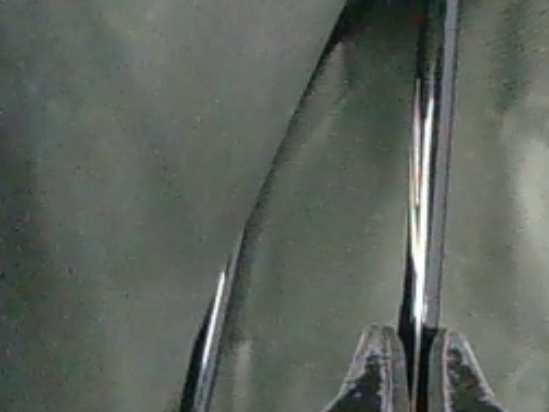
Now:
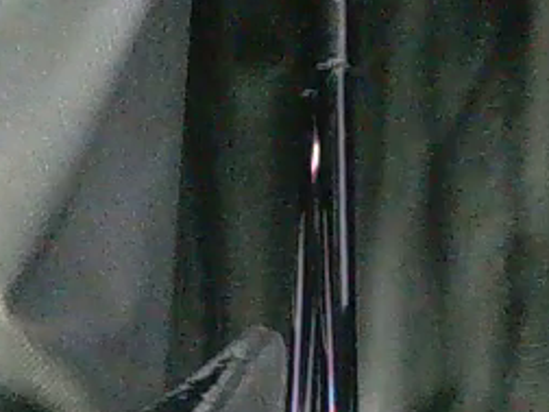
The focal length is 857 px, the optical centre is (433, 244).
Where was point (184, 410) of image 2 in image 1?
on the gripper
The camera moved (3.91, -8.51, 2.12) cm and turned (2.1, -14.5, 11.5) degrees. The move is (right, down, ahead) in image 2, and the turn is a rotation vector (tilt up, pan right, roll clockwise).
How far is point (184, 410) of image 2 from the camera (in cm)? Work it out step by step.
Match in image 1: it moves with the camera, so can't triangulate
Depth ~ 10.6 cm
